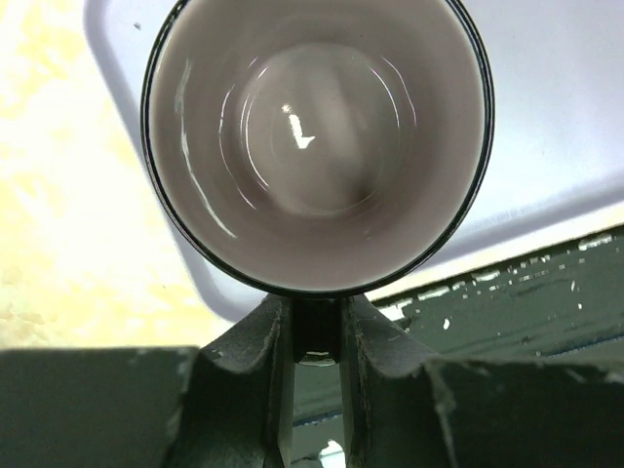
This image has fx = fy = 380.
**Question:** As seen in the photo, which lies farther from the camera: the point at (34, 333) or the point at (477, 248)?
a) the point at (477, 248) b) the point at (34, 333)
**Answer:** b)

**Question:** Report the depth value at the point at (194, 337).
a) 0.499 m b) 0.253 m
**Answer:** b)

**Question:** How far does the point at (457, 246) lie from the point of view of this shot?
a) 0.364 m b) 0.228 m
**Answer:** b)

**Question:** Could you check if the point at (591, 130) is closer to the camera than 0.1 m?
a) Yes b) No
**Answer:** b)

**Question:** What's the z-distance of the point at (215, 51) from the camera?
a) 0.067 m b) 0.111 m
**Answer:** b)

**Question:** I need the actual distance from the point at (457, 246) to the point at (34, 333), not the on-screen one.
a) 0.107 m b) 0.176 m c) 0.290 m d) 0.065 m
**Answer:** c)

